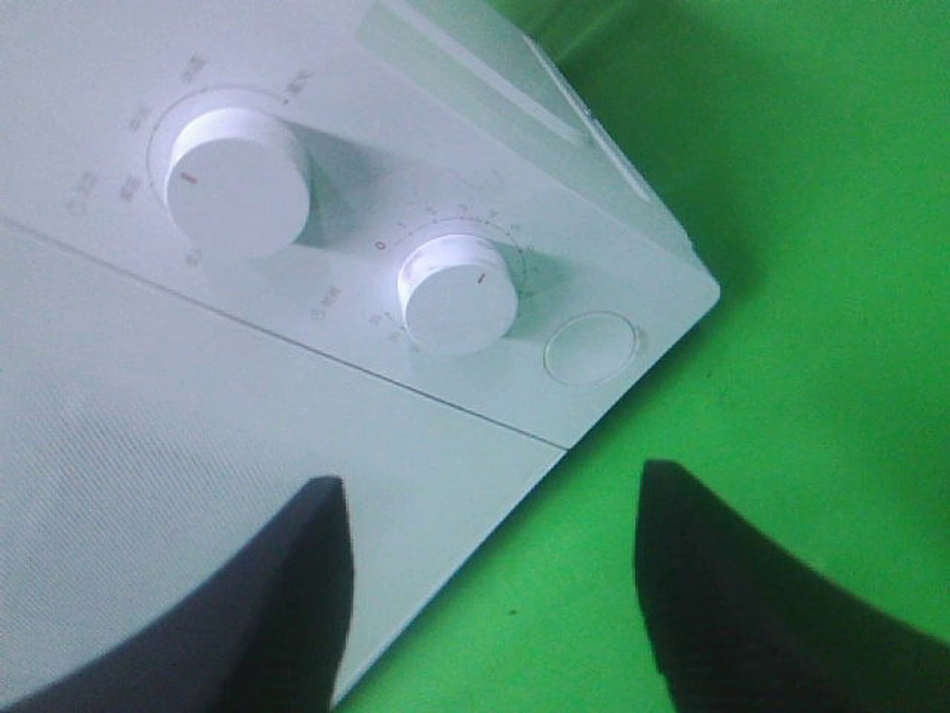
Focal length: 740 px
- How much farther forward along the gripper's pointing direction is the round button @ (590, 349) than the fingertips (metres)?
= 0.144
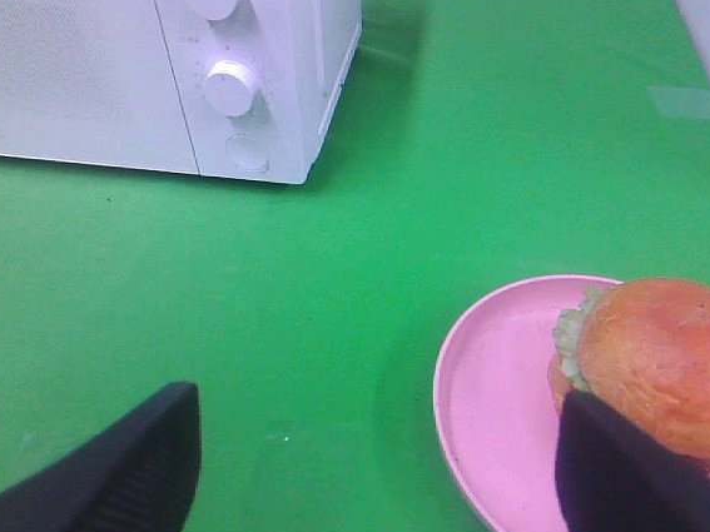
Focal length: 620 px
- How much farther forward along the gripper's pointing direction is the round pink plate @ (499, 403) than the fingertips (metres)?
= 0.238
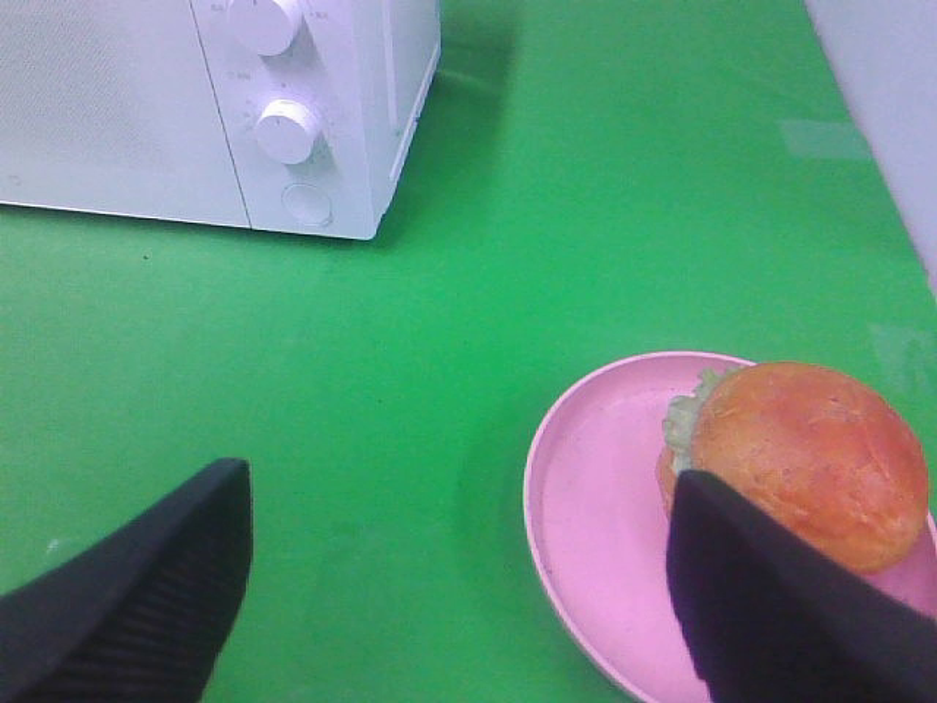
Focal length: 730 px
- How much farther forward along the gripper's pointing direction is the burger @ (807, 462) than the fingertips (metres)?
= 0.175
